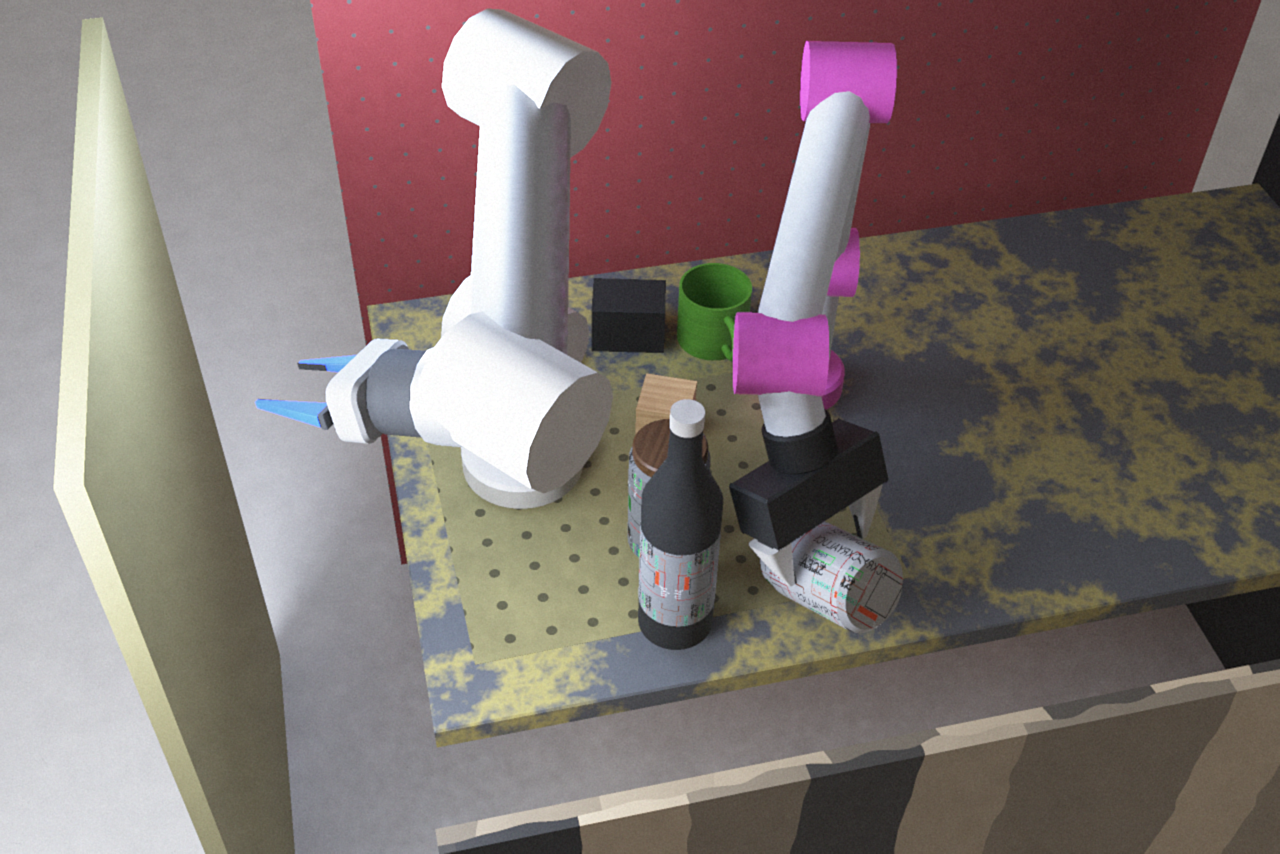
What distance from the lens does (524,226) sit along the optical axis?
115.0 centimetres

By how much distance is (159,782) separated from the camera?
2102 mm

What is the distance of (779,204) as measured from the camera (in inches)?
79.71

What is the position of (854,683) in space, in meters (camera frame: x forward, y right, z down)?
(2.243, 0.334, 0.399)

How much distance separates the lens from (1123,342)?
5.804ft

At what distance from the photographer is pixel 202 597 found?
59.90 inches

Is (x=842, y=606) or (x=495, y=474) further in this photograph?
(x=495, y=474)

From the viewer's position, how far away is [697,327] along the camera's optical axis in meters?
1.70

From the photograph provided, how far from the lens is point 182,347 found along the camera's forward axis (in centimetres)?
167.5

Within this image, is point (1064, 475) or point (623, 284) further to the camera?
point (623, 284)

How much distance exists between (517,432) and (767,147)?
1012 mm

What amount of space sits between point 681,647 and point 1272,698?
0.55 meters

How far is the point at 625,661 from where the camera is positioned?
142.9 centimetres

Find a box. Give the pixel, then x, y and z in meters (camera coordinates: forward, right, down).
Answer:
[628,315], at (1.697, -0.014, -0.131)

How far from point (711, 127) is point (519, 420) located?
37.73 inches

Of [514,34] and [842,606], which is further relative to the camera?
[842,606]

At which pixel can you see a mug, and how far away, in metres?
(710, 324), 1.692 metres

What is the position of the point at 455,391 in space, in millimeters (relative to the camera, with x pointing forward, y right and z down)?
(1074, -138, -26)

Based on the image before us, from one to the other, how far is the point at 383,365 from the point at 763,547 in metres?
0.43
